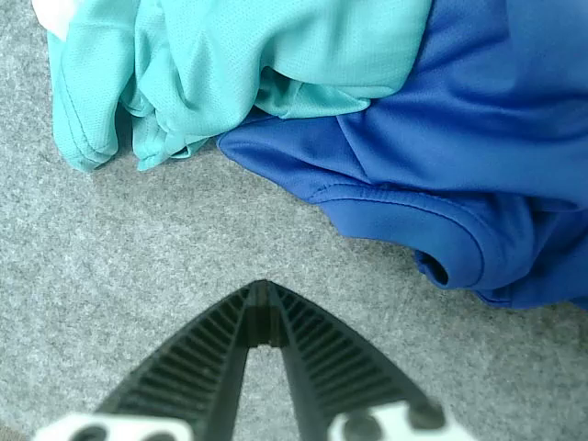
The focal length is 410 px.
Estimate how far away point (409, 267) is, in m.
0.206
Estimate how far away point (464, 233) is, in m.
0.156
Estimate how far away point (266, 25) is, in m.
0.151
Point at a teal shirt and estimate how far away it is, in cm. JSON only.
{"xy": [267, 55], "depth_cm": 16.5}
